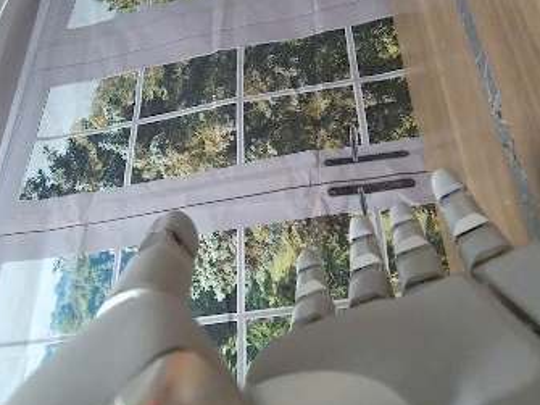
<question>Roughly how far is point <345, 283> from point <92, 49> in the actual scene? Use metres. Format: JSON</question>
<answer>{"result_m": 0.682}</answer>
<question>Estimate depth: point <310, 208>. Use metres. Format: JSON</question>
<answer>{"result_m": 0.515}</answer>
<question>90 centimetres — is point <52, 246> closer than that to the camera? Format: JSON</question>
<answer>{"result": true}</answer>
